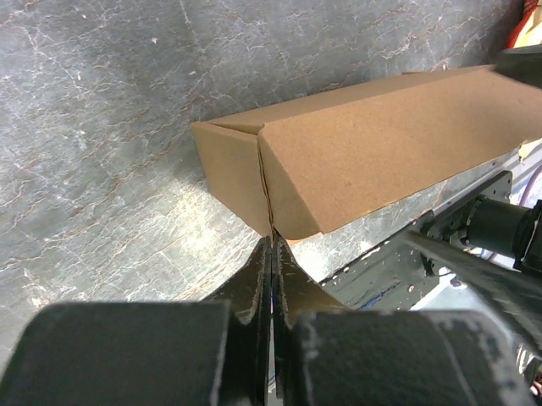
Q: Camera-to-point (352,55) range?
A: 26.3 centimetres
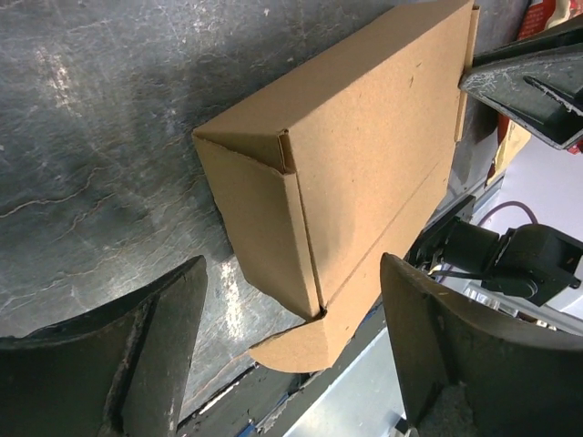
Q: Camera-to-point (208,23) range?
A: 14.1 centimetres
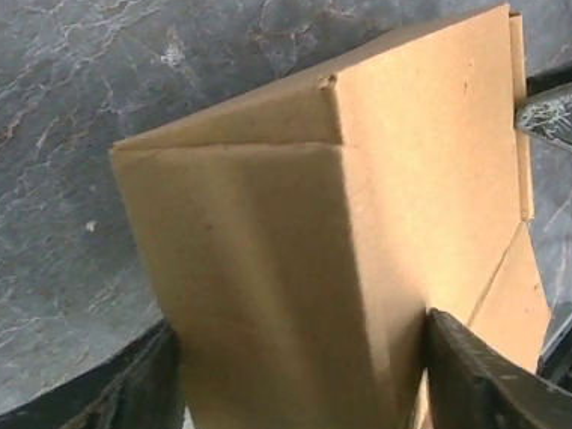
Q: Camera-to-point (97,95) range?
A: 17.2 centimetres
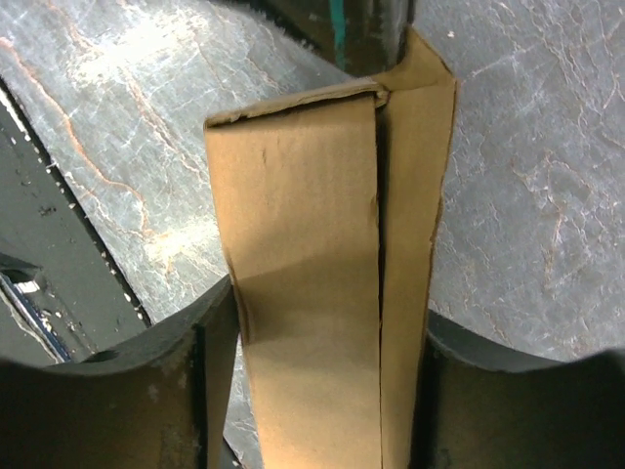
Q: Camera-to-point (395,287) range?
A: 10.5 centimetres
